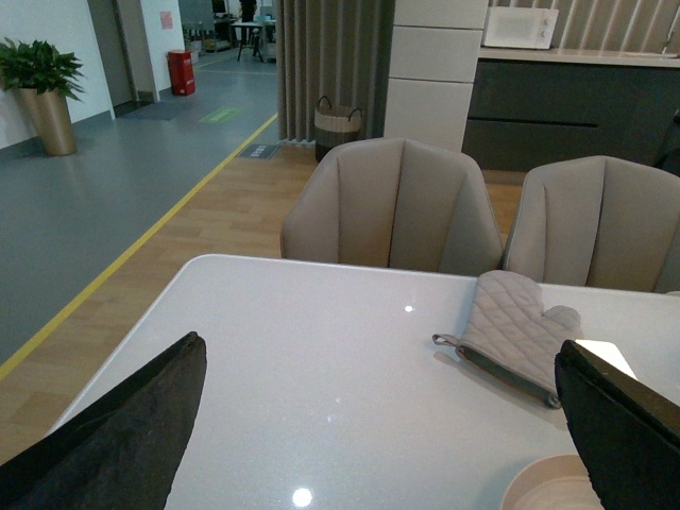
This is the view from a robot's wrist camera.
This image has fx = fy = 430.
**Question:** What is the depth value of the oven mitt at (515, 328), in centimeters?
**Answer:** about 61.3 cm

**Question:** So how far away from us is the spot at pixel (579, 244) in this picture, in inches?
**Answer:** about 33.7 in

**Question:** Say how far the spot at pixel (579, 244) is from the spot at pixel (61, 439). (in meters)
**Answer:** about 0.955 m

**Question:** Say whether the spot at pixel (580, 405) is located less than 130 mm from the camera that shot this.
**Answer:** yes

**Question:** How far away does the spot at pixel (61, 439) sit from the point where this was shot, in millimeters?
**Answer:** about 65 mm

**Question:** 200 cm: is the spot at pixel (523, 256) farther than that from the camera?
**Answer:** no

